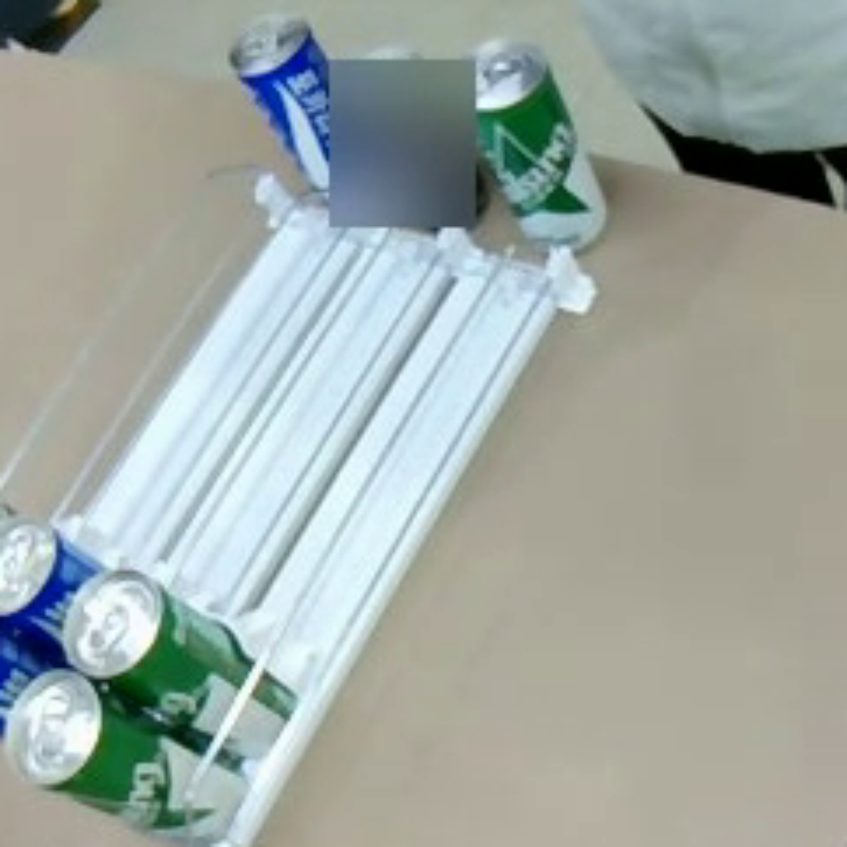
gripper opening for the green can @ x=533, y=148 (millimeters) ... 52
